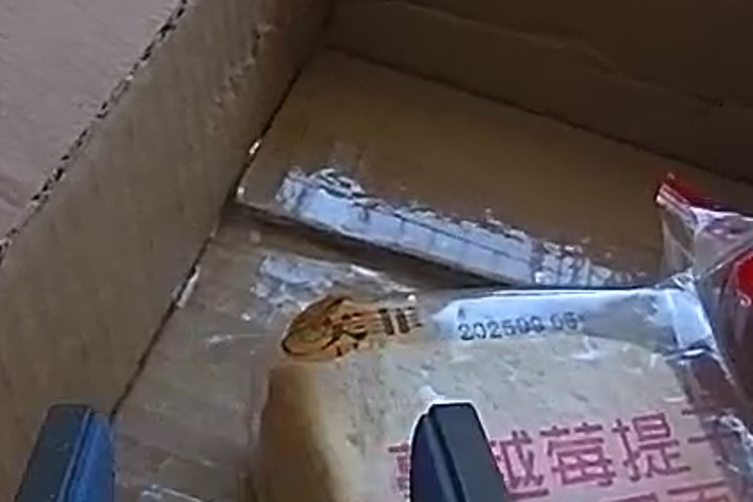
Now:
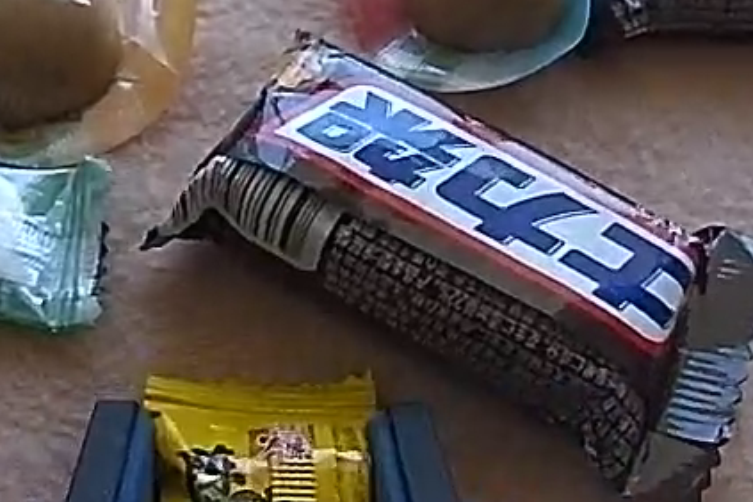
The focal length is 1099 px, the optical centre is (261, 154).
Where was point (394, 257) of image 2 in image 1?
out of view
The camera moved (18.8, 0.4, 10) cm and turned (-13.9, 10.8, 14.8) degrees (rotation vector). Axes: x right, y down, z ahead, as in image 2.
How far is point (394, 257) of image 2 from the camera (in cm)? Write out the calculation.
In image 1: out of view, so can't triangulate
Estimated depth ~ 12.5 cm
